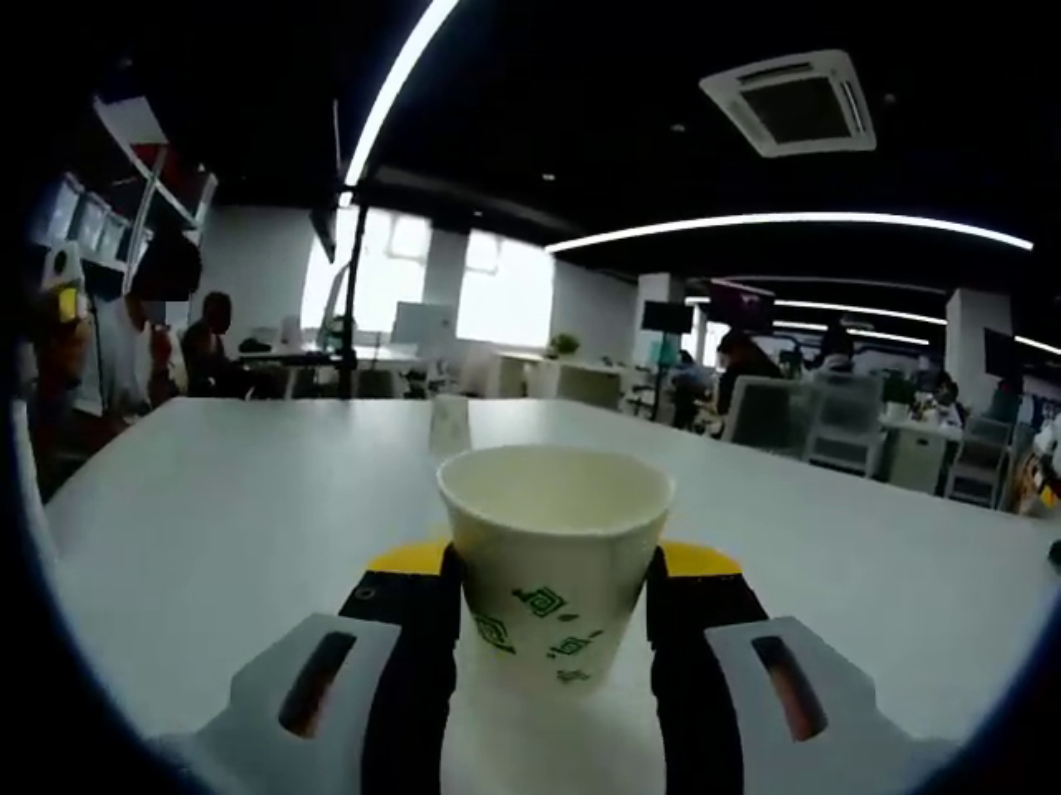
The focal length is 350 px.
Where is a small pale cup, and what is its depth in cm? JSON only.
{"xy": [446, 423], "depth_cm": 50.1}
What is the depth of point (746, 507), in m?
0.383
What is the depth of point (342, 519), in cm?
27.3
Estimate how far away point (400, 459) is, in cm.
46.0
